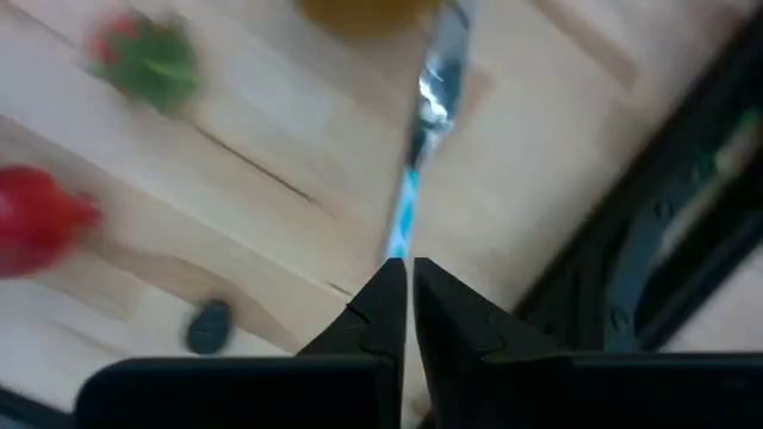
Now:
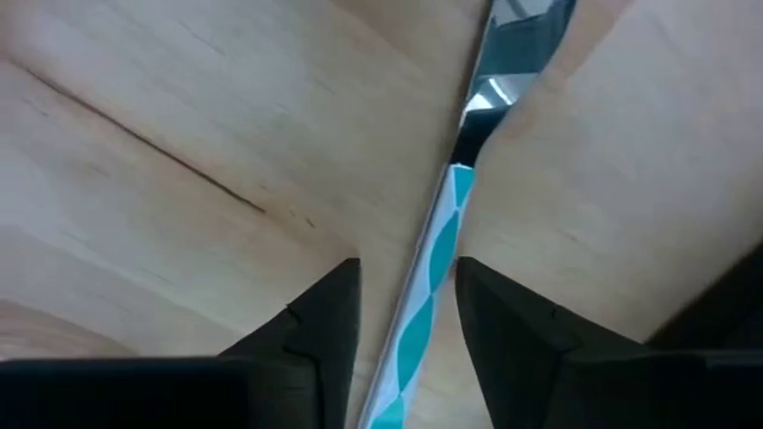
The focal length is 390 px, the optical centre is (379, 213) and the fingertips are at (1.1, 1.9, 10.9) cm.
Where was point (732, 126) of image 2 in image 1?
[561, 141]
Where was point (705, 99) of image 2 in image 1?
[543, 127]
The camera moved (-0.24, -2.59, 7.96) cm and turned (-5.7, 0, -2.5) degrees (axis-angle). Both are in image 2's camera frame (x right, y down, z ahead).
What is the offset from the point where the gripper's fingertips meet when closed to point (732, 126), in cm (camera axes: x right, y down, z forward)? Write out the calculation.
In image 1: (561, 141)
Lens distortion: small
Corrected for the turn = (561, 141) rotated by (5.7, 0, 2.5) degrees = (569, 108)
Shift in x = 569 - 732 = -163 px
Pixels from centre = 569 - 379 = 190 px
Depth = (focal length * move right - pixels from centre * move ahead) / shift = (390 * (-0.24) - 190 * 7.96) / (-163) = (-93.6 - 1512.4) / (-163) = -1606 / (-163) = 9.9 cm
Right of the camera ~ 9.2 cm
Down from the camera ~ -2.2 cm
From the fingertips = (right, down, depth) - fingertips = (9.2, -2.2, 9.9) - (1.1, 1.9, 10.9) = (8.1, -4.1, -1.0) cm
Between the fingers? no
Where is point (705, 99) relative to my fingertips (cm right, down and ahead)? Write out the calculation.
In image 1: (543, 127)
Lens distortion: small
Corrected for the turn = (543, 127) rotated by (5.7, 0, 2.5) degrees = (552, 93)
Shift in x = 552 - 705 = -153 px
Pixels from centre = 552 - 379 = 173 px
Depth = (focal length * move right - pixels from centre * move ahead) / shift = (390 * (-0.24) - 173 * 7.96) / (-153) = (-93.6 - 1377.08) / (-153) = -1470.68 / (-153) = 9.6 cm
Right of the camera ~ 8.2 cm
Down from the camera ~ -2.8 cm
From the fingertips = (right, down, depth) - fingertips = (8.2, -2.8, 9.6) - (1.1, 1.9, 10.9) = (7.1, -4.7, -1.3) cm
Between the fingers? no
